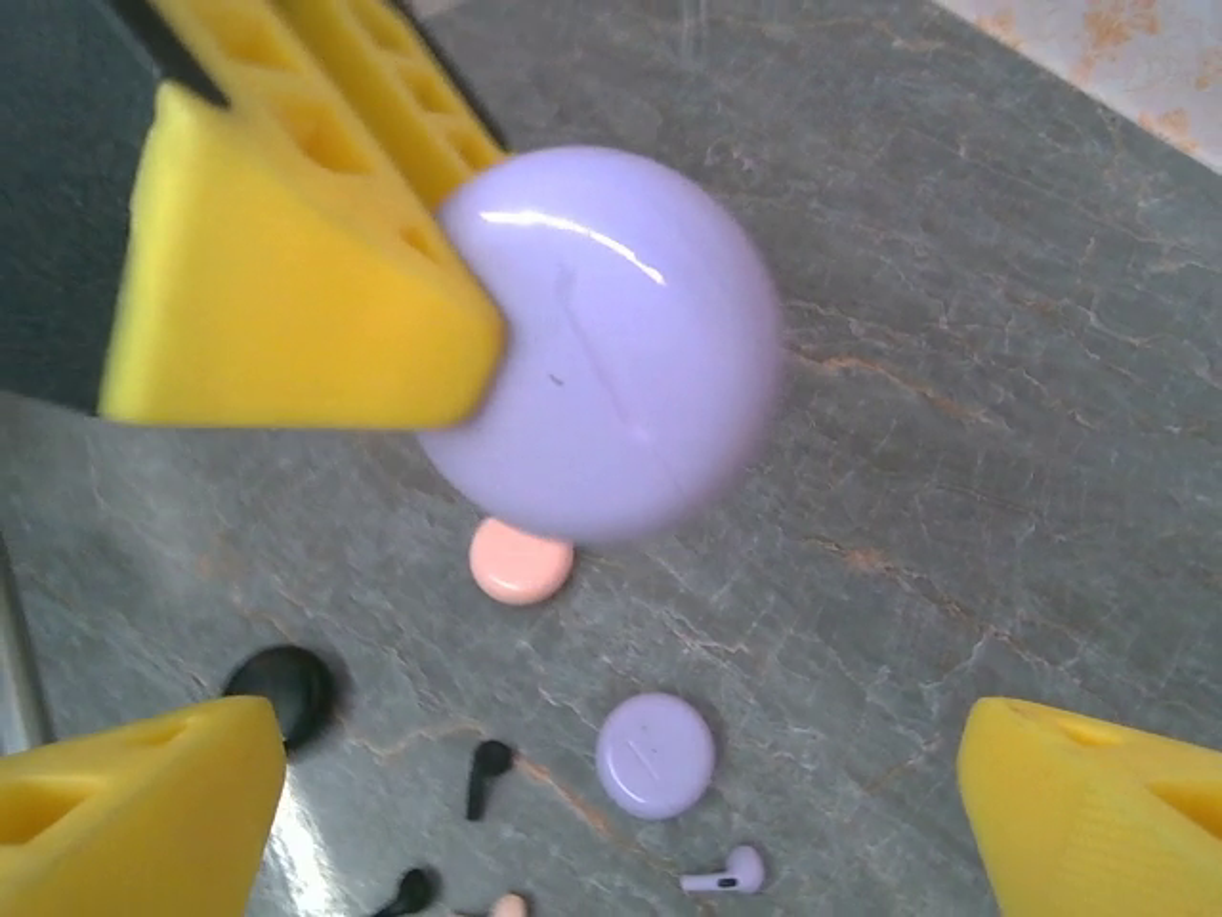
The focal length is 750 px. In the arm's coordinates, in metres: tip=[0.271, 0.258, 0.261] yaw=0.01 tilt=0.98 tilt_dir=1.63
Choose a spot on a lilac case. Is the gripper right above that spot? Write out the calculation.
Lilac case: pixel (655, 753)
Where the gripper would land: (667, 833)
Error right in the picture ≈ -0.003 m
Error up in the picture ≈ 0.028 m
Picture right, in the arm's axes = (cos(yaw), sin(yaw)) = (cos(0.01), sin(0.01)) = (1.000, 0.010)
Picture up, in the arm's axes = (-sin(yaw), cos(yaw)) = (-0.010, 1.000)
Move = error right · picture right + error up · picture up = -0.003 · (1.000, 0.010) + 0.028 · (-0.010, 1.000) = (-0.003, 0.028) m
Goal = tip + move = (0.271, 0.258) + (-0.003, 0.028) = (0.268, 0.286) m
Length of the move = √((-0.003)² + 0.028²) = 0.028 m
Lined up (within 0.02 m)? 0.028 ≥ 0.02, so no
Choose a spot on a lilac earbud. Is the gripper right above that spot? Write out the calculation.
Lilac earbud: pixel (726, 875)
Where the gripper would land: (667, 833)
Error right in the picture ≈ 0.023 m
Error up in the picture ≈ -0.015 m
Picture right, in the arm's axes = (cos(yaw), sin(yaw)) = (cos(0.01), sin(0.01)) = (1.000, 0.010)
Picture up, in the arm's axes = (-sin(yaw), cos(yaw)) = (-0.010, 1.000)
Move = error right · picture right + error up · picture up = 0.023 · (1.000, 0.010) + (-0.015) · (-0.010, 1.000) = (0.023, -0.015) m
Goal = tip + move = (0.271, 0.258) + (0.023, -0.015) = (0.294, 0.243) m
Length of the move = √(0.023² + (-0.015)²) = 0.027 m
Lined up (within 0.02 m)? 0.027 ≥ 0.02, so no
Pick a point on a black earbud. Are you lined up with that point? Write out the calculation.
Black earbud: pixel (485, 776)
Where the gripper would land: (667, 833)
Error right in the picture ≈ -0.077 m
Error up in the picture ≈ 0.023 m
Picture right, in the arm's axes = (cos(yaw), sin(yaw)) = (cos(0.01), sin(0.01)) = (1.000, 0.010)
Picture up, in the arm's axes = (-sin(yaw), cos(yaw)) = (-0.010, 1.000)
Move = error right · picture right + error up · picture up = -0.077 · (1.000, 0.010) + 0.023 · (-0.010, 1.000) = (-0.077, 0.022) m
Goal = tip + move = (0.271, 0.258) + (-0.077, 0.022) = (0.194, 0.280) m
Length of the move = √((-0.077)² + 0.022²) = 0.080 m
Lined up (within 0.02 m)? 0.080 ≥ 0.02, so no
